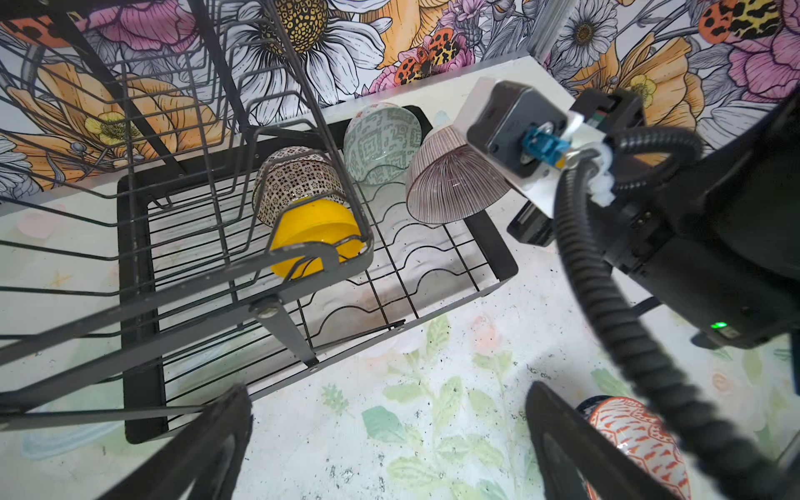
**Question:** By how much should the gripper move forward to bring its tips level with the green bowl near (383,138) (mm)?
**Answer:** Roughly 397 mm ahead of the tips.

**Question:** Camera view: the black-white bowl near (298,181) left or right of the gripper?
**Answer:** I'd say left.

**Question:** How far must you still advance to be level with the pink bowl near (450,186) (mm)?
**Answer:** Around 242 mm to go.

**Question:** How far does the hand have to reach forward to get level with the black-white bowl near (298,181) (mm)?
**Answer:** 253 mm forward.

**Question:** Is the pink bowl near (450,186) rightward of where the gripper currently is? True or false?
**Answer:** True.

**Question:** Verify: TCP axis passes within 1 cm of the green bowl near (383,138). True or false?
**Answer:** False.

